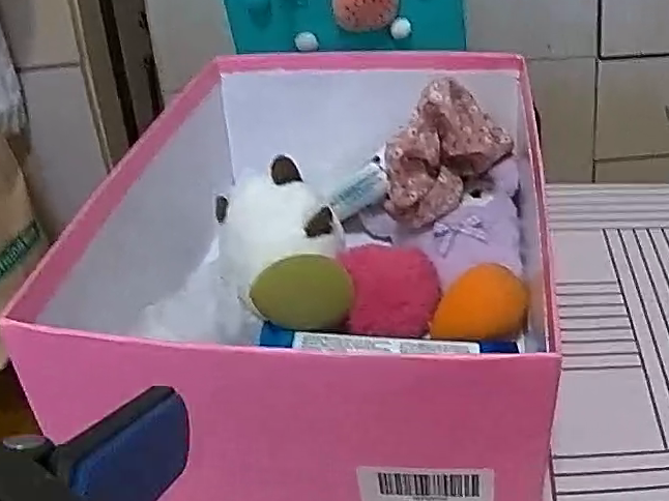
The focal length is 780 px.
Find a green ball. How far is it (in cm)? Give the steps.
Location: (299, 291)
Edges: (250, 292), (352, 292)
Size in the image = 352 - 250 = 102 px
Real size: about 5.2 cm
Depth = focal length * real size / size in the image = 780 * 5.2 / 102 = 39.8 cm
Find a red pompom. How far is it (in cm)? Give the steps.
Location: (397, 287)
Edges: (354, 290), (440, 290)
Size in the image = 440 - 354 = 86 px
Real size: about 4.6 cm
Depth = focal length * real size / size in the image = 780 * 4.6 / 86 = 41.7 cm
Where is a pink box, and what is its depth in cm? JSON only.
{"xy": [293, 432], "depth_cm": 26.4}
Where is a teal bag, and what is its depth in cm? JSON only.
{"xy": [275, 2], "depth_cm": 94.3}
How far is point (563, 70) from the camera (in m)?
1.24
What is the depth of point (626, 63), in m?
1.24
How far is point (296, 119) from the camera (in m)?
0.52
